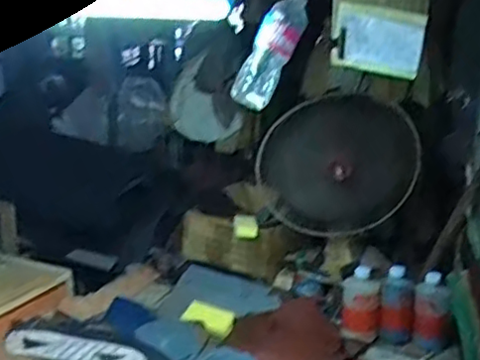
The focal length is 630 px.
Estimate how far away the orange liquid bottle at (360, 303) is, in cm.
130.5
